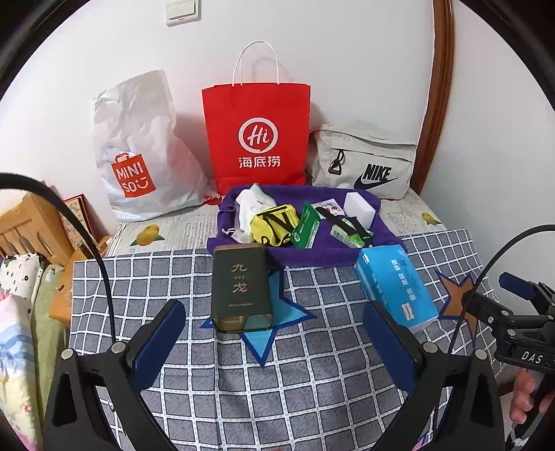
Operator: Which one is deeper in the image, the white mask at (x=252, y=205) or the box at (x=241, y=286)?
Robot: the white mask
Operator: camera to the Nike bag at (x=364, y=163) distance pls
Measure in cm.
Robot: 47.7 centimeters
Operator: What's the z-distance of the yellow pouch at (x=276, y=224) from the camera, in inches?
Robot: 15.7 inches
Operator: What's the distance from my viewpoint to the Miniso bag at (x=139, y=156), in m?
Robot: 0.324 meters
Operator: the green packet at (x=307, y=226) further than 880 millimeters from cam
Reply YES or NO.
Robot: NO
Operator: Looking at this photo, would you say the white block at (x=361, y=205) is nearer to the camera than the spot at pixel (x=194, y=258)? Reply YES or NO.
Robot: NO
